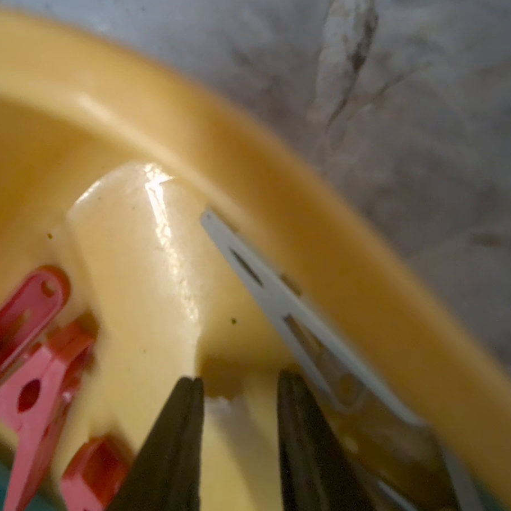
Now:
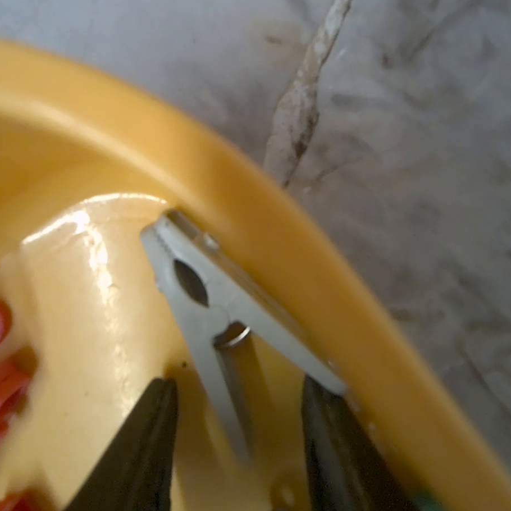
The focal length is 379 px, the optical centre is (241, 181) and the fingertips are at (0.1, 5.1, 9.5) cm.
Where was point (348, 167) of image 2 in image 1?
[417, 75]
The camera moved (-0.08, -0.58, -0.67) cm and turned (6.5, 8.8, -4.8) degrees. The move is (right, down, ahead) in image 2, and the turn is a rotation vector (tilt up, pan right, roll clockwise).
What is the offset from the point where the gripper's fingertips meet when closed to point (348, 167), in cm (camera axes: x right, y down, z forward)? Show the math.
In image 1: (417, 75)
Lens distortion: small, but non-square pixels can throw off triangulation
Estimated depth ≈ 9.6 cm
Right of the camera = (x − centre x) × depth ÷ focal length = (348 − 241) × 9.6 ÷ 379 = 2.7 cm
Down from the camera = (y − centre y) × depth ÷ focal length = (167 − 181) × 9.6 ÷ 379 = -0.4 cm
From the fingertips = (right, down, depth) − fingertips = (2.7, -0.4, 9.6) − (0.1, 5.1, 9.5) = (2.6, -5.5, 0.1) cm
Between the fingers? no
